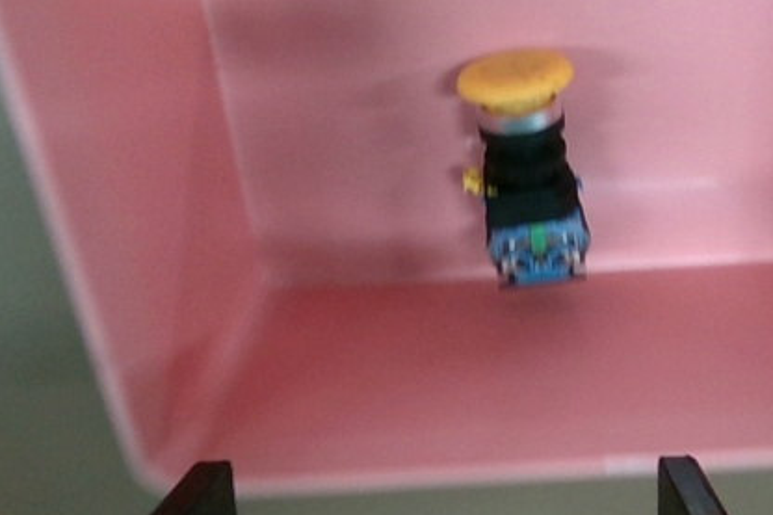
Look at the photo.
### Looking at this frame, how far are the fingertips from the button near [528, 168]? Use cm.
About 10.7 centimetres.

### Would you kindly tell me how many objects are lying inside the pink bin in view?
There is one object in view inside the pink bin.

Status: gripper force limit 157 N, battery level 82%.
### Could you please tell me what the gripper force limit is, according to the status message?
The gripper force limit is 157 N.

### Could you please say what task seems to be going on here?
The gripper seems to be about to pick a part out of a bin.

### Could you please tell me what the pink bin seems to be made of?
The pink bin seems to be made of plastic.

